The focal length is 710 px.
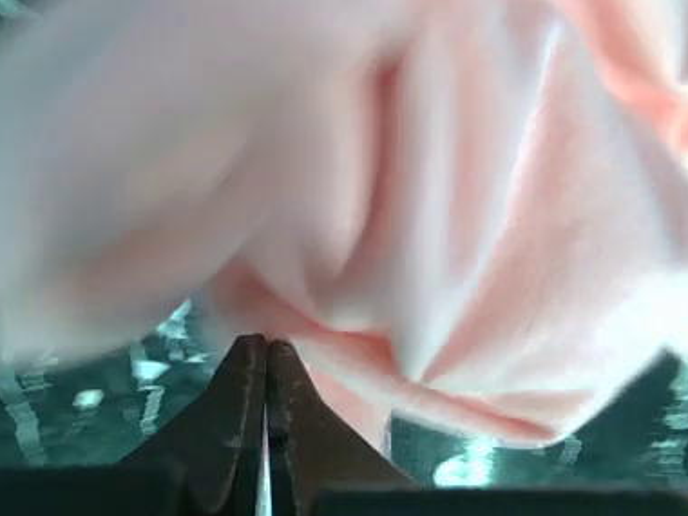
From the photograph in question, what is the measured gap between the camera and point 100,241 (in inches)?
7.29

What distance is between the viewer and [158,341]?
20.6 cm

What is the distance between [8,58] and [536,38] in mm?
132

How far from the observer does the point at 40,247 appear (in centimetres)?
18.2

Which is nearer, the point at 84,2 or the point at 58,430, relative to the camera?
the point at 84,2

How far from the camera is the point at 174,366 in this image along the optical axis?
0.696 ft

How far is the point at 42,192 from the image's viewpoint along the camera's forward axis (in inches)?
6.89

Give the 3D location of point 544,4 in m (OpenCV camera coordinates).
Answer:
(0.051, -0.065, 0.187)

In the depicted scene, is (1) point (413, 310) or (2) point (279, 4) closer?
(2) point (279, 4)

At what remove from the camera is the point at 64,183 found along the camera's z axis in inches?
6.88

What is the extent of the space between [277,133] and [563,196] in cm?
8.1

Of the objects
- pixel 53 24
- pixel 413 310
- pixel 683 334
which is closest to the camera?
pixel 53 24

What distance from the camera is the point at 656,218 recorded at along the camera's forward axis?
209 millimetres

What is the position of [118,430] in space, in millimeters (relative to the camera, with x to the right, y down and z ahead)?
(-71, 54, 216)

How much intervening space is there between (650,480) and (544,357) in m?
0.132

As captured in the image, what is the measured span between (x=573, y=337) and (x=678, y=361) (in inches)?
3.41

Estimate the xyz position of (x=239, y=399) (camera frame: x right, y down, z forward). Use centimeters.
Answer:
(-1.6, 2.1, 10.6)

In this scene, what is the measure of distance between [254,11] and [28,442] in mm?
144

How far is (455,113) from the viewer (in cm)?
18.7

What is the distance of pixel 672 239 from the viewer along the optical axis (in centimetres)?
21.2

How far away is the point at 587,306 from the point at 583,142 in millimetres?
47

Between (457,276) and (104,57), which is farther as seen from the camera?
(457,276)

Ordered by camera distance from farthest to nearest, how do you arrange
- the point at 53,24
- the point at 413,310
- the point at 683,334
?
the point at 683,334, the point at 413,310, the point at 53,24
